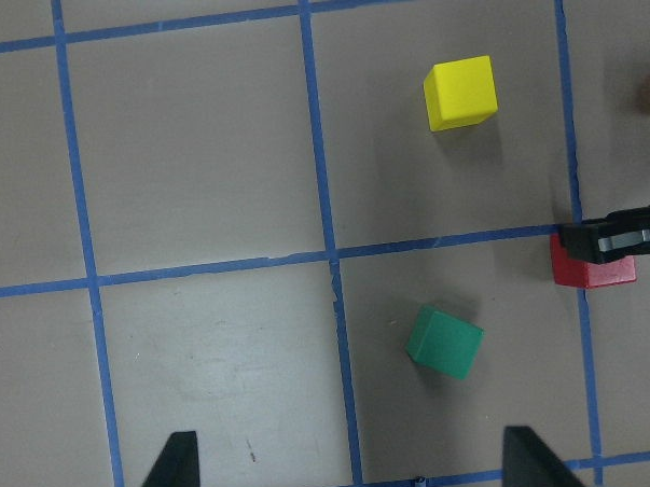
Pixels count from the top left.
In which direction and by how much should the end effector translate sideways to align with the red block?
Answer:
Looks like 8.9 inches to the right.
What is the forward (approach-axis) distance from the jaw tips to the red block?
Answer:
Still 11.5 inches.
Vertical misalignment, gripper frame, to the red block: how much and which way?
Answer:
Just 0.5 inches up.
